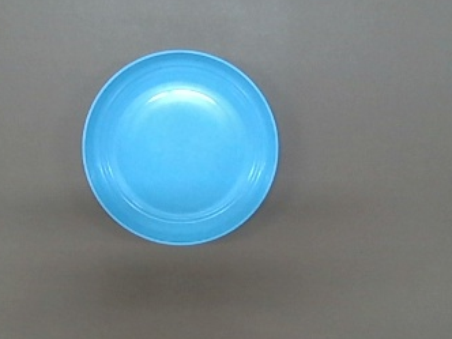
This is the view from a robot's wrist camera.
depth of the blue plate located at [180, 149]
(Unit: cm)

About 54.9 centimeters.

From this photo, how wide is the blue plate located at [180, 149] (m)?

About 0.200 meters.

